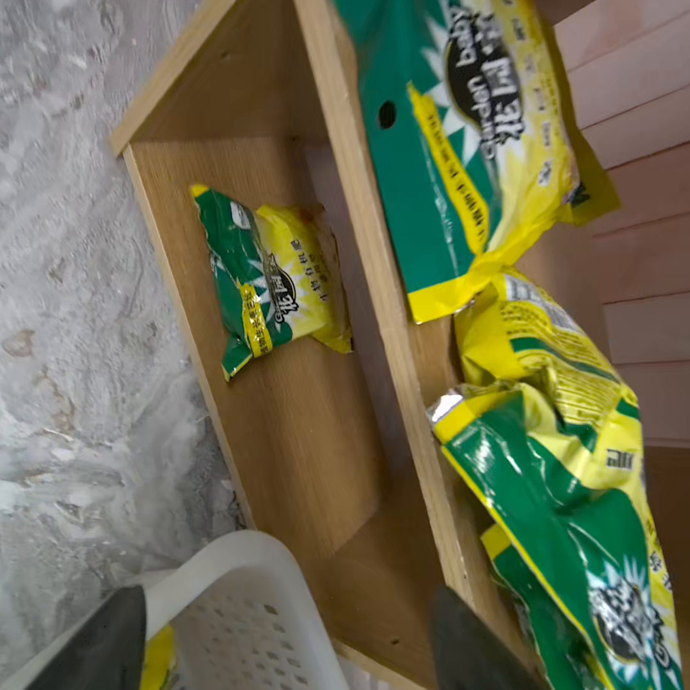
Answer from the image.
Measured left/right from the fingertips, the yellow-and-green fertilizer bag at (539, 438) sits 7.9 centimeters to the right.
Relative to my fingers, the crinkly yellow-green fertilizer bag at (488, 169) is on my right.
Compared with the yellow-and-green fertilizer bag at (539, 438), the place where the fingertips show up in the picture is lower.
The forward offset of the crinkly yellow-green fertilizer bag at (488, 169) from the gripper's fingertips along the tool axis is 9.2 centimeters.
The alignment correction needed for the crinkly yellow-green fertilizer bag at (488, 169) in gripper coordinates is 6.5 centimeters to the right and 7.9 centimeters up.
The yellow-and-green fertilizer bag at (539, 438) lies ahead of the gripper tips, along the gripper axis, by 5.1 centimeters.
